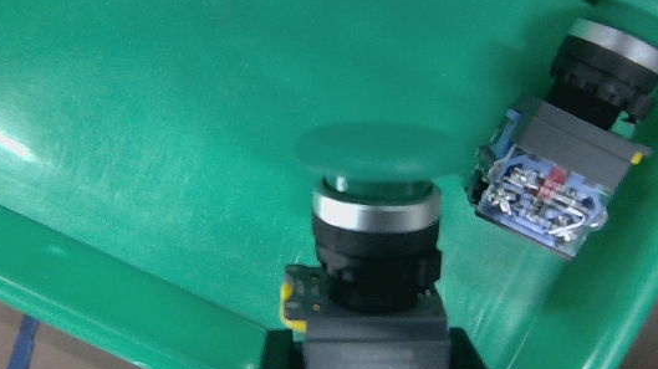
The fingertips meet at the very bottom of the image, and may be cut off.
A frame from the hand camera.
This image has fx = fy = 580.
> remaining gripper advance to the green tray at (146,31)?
61 mm
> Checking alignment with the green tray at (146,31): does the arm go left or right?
Left
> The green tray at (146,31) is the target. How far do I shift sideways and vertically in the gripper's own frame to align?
Left by 76 mm, up by 96 mm
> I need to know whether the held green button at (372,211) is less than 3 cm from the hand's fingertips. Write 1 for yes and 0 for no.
0
